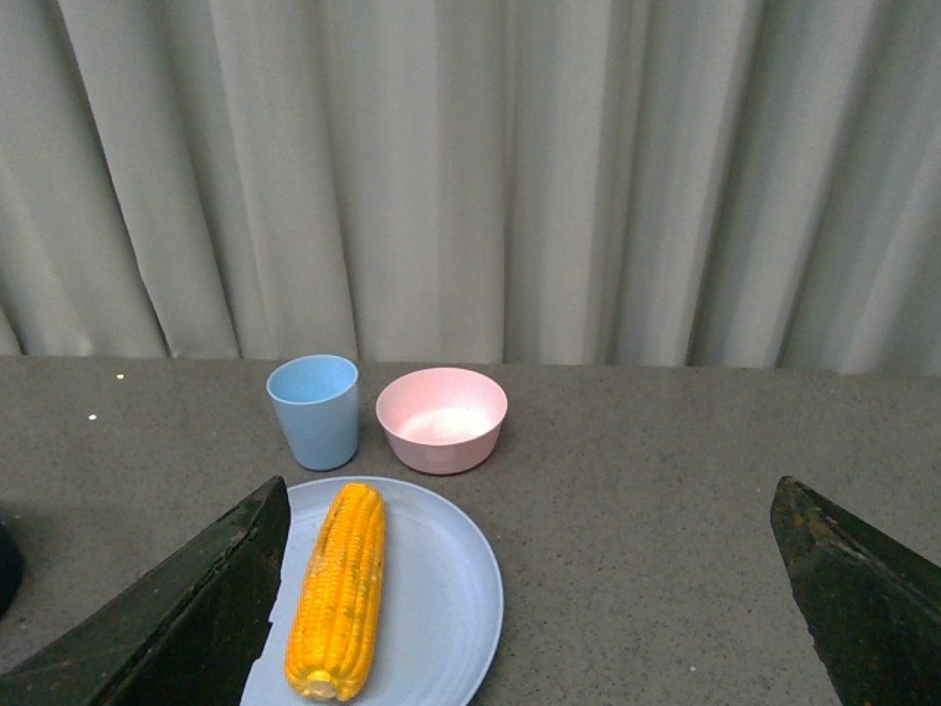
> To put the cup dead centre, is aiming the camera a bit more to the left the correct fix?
yes
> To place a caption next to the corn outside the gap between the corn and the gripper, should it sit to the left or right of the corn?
left
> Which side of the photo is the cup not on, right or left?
right
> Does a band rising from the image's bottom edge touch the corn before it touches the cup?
yes
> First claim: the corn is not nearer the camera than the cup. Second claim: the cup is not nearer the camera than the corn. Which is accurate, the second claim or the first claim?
the second claim
